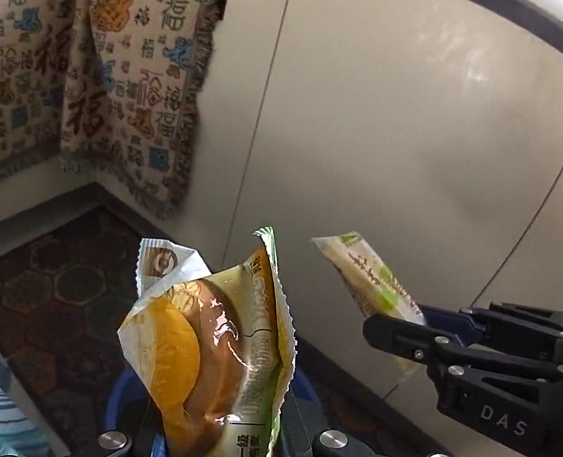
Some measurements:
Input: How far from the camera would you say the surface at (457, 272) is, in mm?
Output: The surface at (457, 272) sits about 466 millimeters away.
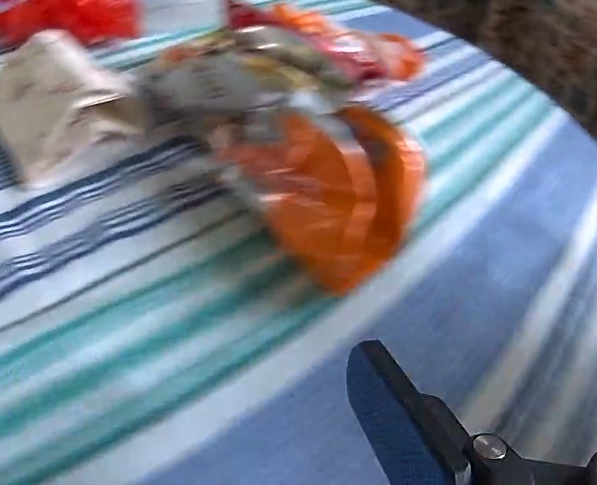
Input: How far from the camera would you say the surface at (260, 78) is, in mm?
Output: The surface at (260, 78) sits about 212 millimeters away.
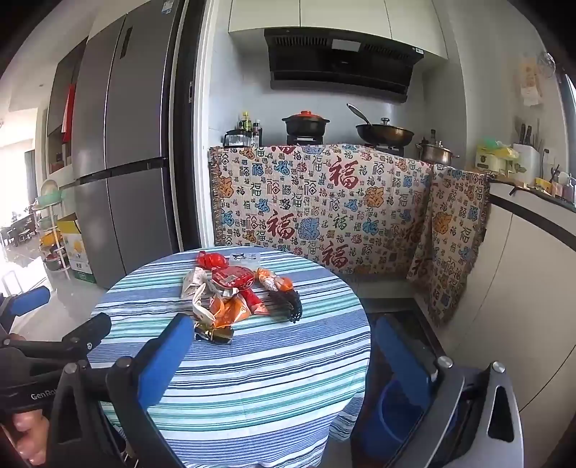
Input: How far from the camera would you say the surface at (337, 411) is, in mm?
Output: The surface at (337, 411) sits about 251 millimeters away.
